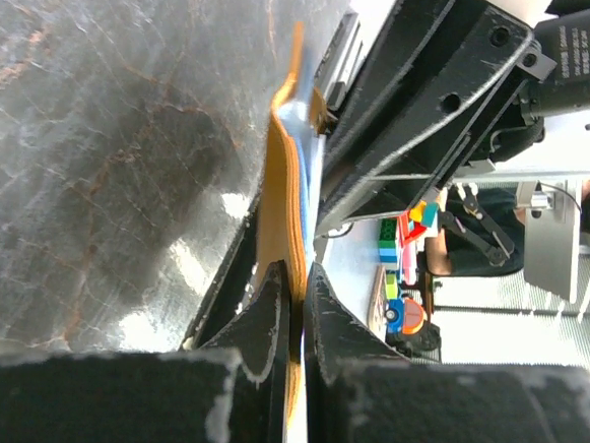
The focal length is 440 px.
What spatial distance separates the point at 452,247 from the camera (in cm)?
158.8

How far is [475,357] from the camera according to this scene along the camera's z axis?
164.67 inches

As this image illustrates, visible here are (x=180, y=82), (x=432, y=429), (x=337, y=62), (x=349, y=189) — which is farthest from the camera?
(x=337, y=62)

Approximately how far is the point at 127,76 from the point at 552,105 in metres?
0.23

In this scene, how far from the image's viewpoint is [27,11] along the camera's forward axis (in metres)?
0.14

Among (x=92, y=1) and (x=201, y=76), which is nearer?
(x=92, y=1)

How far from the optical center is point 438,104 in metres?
0.18

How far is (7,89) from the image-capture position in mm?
130

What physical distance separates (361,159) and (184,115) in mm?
94

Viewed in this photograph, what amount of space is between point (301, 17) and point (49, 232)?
0.32 metres

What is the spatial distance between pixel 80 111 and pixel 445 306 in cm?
462.0

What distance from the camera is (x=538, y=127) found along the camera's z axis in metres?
0.30

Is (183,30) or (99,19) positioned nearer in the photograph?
(99,19)

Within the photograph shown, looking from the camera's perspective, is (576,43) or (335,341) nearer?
(335,341)

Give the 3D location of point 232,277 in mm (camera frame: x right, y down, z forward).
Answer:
(-40, 36, 280)

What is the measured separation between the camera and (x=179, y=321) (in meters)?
0.21

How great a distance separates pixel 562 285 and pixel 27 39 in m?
1.13

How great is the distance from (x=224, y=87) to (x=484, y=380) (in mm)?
250

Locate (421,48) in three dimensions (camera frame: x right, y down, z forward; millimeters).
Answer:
(55, -74, 187)

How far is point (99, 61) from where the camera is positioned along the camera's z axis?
0.539 ft

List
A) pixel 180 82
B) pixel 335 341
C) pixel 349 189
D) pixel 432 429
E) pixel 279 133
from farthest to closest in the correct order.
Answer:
pixel 180 82, pixel 349 189, pixel 279 133, pixel 335 341, pixel 432 429

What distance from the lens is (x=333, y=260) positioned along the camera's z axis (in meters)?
0.49

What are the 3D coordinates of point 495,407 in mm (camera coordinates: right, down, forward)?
(14, 13, 31)
